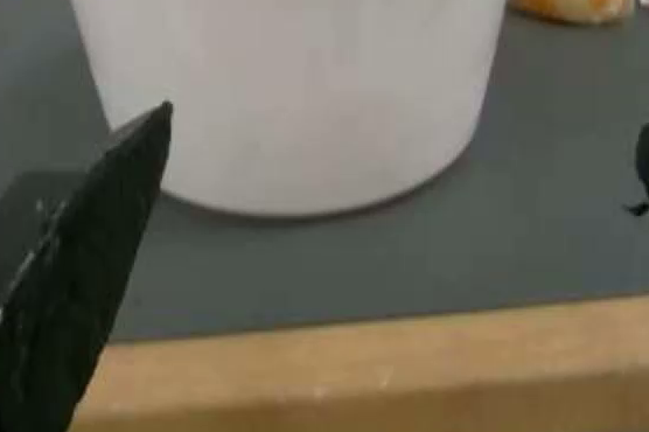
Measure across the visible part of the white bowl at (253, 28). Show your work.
Physical size ≈ 17.2 cm
Endpoints: (81, 30), (500, 26)
Apparent size = √((500 − 81)² + (30 − 26)²) = 419 px
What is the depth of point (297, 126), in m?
0.214
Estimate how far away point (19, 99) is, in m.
0.320
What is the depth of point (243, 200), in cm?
23.1
